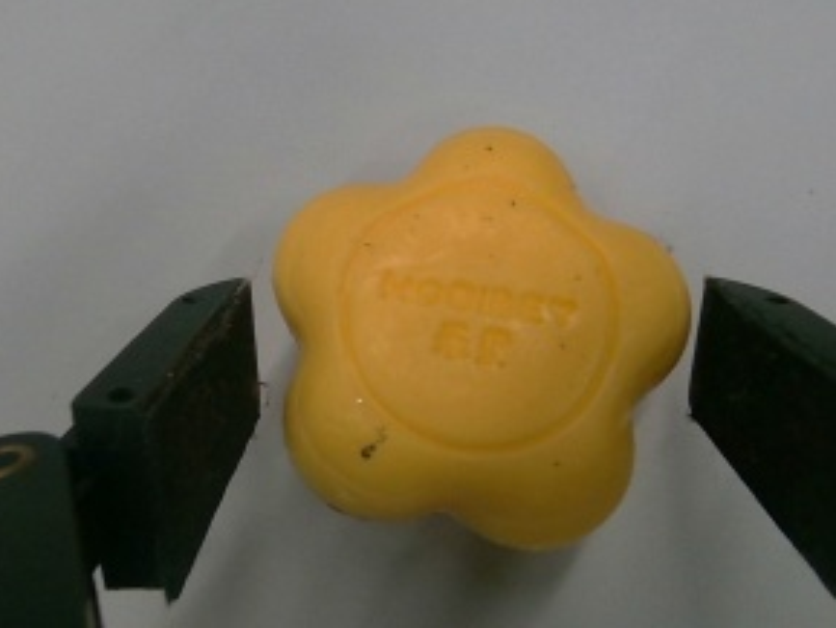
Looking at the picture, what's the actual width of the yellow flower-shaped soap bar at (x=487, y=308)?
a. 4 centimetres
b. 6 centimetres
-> b. 6 centimetres
